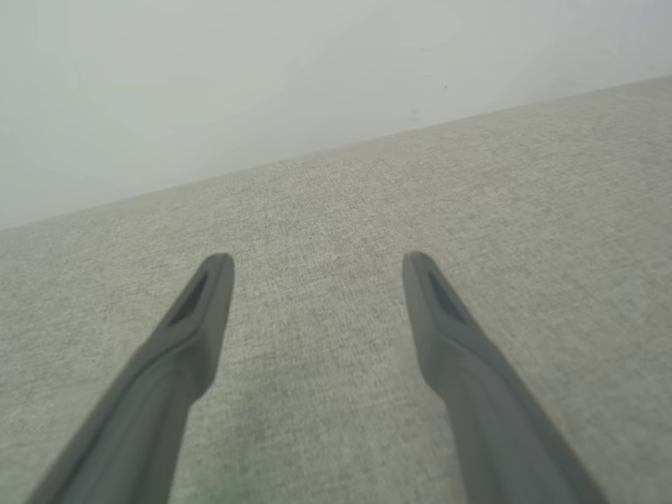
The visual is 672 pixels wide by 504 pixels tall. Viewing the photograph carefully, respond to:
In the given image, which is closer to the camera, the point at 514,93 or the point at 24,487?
the point at 24,487

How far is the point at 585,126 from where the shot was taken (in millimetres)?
244

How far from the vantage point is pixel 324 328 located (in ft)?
0.464

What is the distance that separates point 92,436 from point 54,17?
0.441 m

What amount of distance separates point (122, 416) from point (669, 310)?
14.4 cm

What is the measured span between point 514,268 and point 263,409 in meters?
0.096

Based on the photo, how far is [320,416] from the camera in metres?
0.116

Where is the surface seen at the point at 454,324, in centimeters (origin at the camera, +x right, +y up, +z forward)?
(2.3, -1.4, 8.1)

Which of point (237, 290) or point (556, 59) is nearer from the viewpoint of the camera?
point (237, 290)

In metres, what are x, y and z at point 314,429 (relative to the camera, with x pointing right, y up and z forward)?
(-0.005, -0.046, 0.113)

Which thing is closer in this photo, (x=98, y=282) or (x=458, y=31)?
(x=98, y=282)

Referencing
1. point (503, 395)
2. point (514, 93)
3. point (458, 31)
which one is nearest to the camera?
point (503, 395)

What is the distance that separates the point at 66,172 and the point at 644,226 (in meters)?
0.495

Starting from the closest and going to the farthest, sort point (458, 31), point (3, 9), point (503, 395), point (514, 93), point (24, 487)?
point (503, 395)
point (24, 487)
point (3, 9)
point (458, 31)
point (514, 93)

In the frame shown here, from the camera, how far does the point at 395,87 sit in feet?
1.532

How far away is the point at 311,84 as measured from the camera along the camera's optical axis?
1.466 ft

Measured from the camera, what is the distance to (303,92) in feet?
1.474

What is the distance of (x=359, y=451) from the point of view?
0.348 ft

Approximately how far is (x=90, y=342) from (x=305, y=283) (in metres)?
0.082

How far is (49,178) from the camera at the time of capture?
441 millimetres

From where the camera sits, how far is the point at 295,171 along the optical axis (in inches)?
10.47

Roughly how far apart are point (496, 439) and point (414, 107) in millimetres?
470

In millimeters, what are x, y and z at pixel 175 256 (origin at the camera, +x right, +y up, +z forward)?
(-74, -2, 197)
